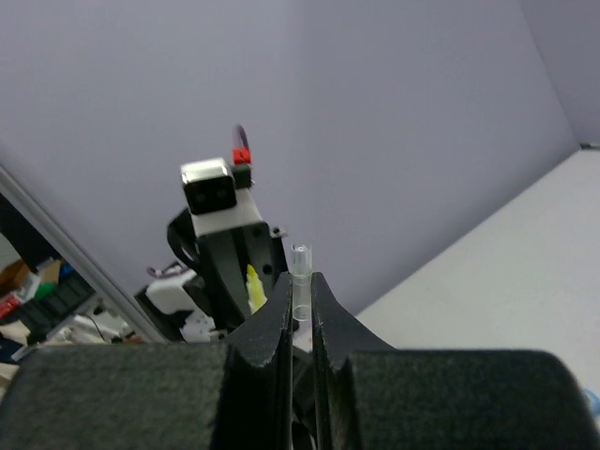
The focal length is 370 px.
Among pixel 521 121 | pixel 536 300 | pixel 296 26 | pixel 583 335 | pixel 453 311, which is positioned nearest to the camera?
pixel 583 335

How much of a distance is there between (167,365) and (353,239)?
0.801 metres

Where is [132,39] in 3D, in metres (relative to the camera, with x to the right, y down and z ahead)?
(-0.317, -0.347, 0.661)

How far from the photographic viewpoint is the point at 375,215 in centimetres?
82.1

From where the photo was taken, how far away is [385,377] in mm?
32

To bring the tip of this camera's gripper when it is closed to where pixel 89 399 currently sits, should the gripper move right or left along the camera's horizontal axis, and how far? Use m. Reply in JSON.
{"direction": "left", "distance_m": 0.017}

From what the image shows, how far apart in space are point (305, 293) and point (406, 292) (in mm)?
683

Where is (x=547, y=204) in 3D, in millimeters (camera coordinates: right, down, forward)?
(478, -52, 725)

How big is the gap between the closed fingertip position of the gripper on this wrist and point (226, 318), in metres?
0.152

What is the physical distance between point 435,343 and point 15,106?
2.760 feet

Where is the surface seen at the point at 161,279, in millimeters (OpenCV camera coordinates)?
(-227, 76, 572)

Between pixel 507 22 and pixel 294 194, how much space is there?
580 mm

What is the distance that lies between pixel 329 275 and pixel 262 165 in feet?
0.935

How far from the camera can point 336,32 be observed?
2.359 feet

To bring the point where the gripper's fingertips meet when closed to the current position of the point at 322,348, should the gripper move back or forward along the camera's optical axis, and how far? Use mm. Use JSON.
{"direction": "back", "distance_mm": 69}

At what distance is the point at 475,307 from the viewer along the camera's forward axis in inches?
24.28

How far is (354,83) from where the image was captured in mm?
749

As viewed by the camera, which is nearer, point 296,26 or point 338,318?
point 338,318

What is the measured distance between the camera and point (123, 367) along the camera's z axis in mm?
33

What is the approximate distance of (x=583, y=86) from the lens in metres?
0.754

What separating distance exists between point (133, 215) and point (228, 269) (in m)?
0.542

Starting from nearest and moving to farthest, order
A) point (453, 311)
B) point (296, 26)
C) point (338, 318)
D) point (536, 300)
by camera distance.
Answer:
1. point (338, 318)
2. point (536, 300)
3. point (453, 311)
4. point (296, 26)

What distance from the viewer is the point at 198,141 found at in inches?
28.41

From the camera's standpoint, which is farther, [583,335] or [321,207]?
[321,207]

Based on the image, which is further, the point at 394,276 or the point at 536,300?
the point at 394,276

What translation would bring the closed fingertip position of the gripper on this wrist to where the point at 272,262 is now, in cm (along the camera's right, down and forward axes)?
(-2.6, 0.6, 13.9)

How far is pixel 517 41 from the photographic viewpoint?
78.3cm
